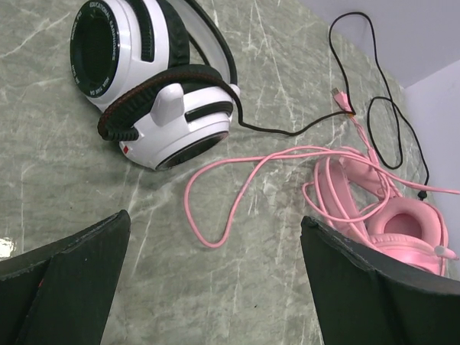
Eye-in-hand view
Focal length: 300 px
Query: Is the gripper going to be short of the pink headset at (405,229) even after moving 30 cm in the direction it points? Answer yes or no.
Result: no
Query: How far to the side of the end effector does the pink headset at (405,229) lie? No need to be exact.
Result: 25 cm to the right
